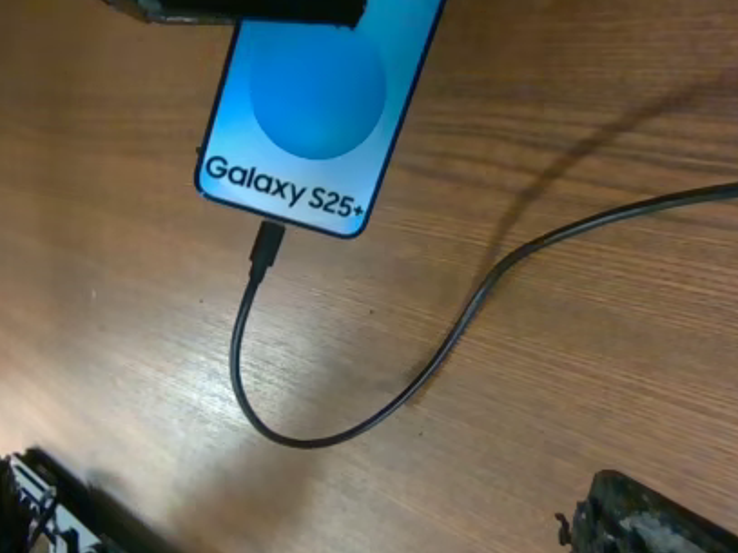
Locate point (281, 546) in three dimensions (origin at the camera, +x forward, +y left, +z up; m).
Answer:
(0.374, 0.057, -0.175)

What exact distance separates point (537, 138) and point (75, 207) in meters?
0.39

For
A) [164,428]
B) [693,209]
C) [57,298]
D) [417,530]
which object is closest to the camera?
[693,209]

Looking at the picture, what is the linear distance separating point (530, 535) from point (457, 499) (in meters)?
0.04

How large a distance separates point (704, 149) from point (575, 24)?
0.234 ft

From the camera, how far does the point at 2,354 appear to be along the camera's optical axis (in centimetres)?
58.9

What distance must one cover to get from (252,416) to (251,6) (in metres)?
0.25

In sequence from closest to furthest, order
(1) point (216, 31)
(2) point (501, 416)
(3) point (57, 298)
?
(2) point (501, 416)
(1) point (216, 31)
(3) point (57, 298)

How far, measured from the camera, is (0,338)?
588 millimetres

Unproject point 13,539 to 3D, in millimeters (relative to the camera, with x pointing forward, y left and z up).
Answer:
(85, 55, -41)

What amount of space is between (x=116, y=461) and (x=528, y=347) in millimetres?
375

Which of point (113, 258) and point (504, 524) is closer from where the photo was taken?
point (504, 524)

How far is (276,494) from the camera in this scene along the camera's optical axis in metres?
0.37

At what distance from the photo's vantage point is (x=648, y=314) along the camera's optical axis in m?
0.24

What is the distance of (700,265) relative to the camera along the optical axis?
233 millimetres

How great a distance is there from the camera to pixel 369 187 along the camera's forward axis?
9.40 inches

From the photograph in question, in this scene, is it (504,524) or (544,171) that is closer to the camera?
(544,171)

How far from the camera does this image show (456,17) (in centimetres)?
27.7

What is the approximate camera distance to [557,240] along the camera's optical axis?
261 mm

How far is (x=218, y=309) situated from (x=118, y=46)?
217 mm

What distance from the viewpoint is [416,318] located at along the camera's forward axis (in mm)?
304

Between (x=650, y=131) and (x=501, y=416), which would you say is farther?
(x=501, y=416)

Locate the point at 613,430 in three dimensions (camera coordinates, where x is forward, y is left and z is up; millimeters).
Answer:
(256, -101, -64)
